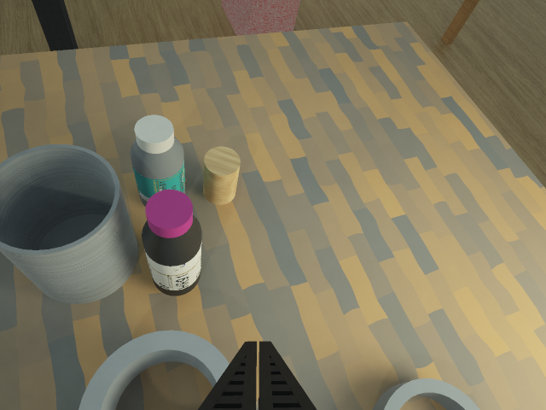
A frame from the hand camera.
### Distance of the spot at (508, 75) from camera < 100 cm? Return a boolean.
false

### Distance of the cylinder at (220, 175) from camera < 80 cm? Return a boolean.
true

### Distance of the bottle at (172, 243) from camera < 10 cm? Return a boolean.
false

### Distance of the mug at (61, 213) from camera < 80 cm? Return a boolean.
true

